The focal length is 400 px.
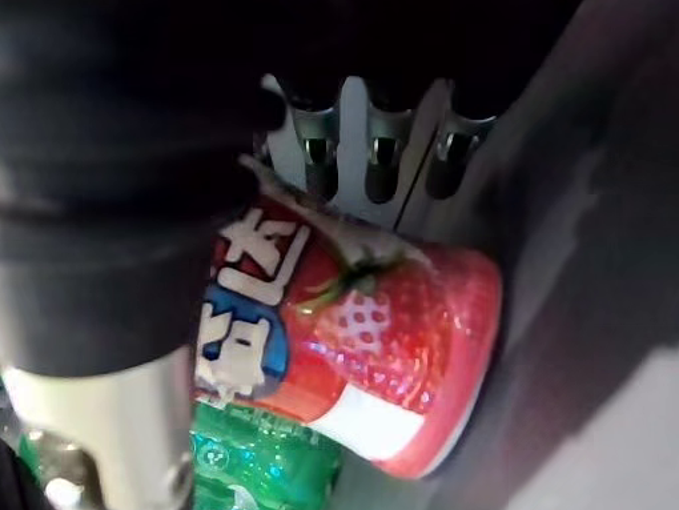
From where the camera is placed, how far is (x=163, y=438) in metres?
0.066

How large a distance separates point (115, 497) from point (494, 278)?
8.5 centimetres

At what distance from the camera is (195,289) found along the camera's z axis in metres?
0.060

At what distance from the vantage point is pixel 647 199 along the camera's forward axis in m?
0.069

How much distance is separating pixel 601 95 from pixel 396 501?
0.401 feet

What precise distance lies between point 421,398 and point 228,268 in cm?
4.8

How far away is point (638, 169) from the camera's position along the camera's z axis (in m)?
0.073

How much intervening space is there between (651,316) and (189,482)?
0.277ft

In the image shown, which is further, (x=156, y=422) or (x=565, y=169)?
(x=565, y=169)

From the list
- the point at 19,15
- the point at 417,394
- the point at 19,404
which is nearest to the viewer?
the point at 19,15

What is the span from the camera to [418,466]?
0.088 m

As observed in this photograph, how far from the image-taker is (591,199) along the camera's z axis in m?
0.083

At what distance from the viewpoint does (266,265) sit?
0.088 meters

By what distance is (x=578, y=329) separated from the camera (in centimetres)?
7.5

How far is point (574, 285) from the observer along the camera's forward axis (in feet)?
0.262

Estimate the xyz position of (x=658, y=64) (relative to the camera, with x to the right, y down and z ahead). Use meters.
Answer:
(0.058, -0.035, 0.076)

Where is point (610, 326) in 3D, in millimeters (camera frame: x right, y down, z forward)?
(45, 12, 68)

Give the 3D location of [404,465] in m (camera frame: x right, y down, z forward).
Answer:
(0.014, 0.047, 0.088)

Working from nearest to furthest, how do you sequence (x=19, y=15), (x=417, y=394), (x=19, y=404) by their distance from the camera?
(x=19, y=15) < (x=19, y=404) < (x=417, y=394)

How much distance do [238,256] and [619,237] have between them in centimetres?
7.3

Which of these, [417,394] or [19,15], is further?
[417,394]

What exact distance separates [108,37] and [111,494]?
0.068 metres

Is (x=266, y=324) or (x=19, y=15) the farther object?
(x=266, y=324)
